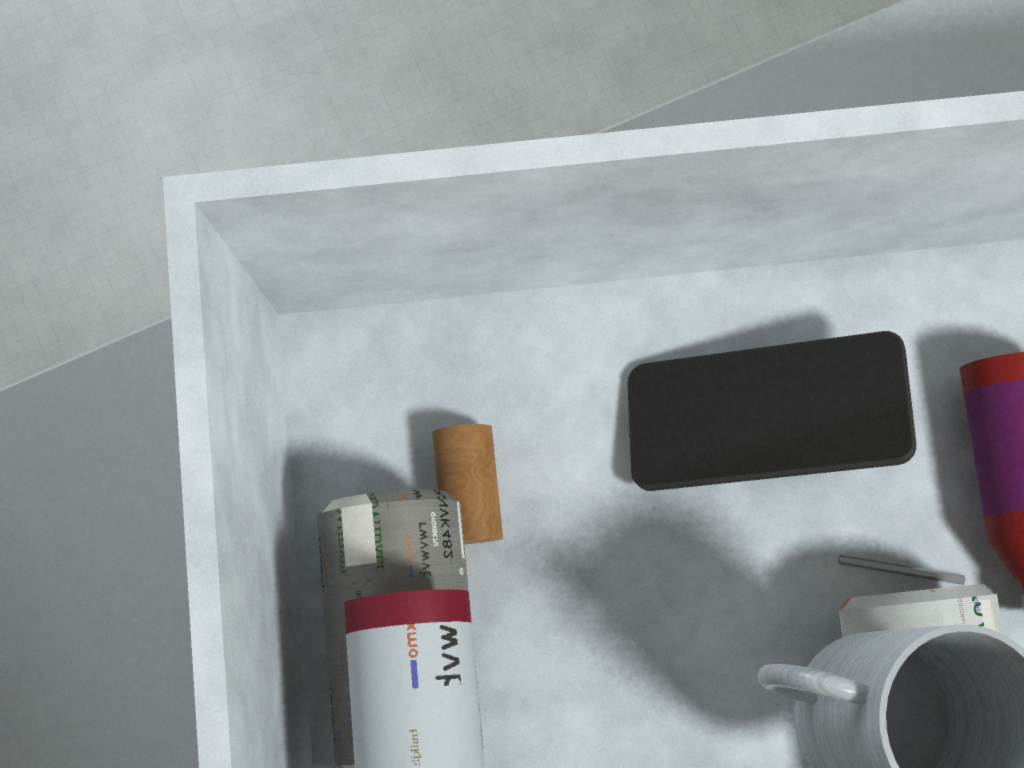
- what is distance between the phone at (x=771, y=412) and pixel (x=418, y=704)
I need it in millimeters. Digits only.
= 264
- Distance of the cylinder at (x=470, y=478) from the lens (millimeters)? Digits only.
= 773
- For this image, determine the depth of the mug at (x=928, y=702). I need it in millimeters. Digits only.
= 698
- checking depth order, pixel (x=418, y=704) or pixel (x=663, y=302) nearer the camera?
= pixel (x=418, y=704)
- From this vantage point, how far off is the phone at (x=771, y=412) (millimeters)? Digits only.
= 773
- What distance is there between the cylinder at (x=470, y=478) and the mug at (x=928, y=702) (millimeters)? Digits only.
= 263
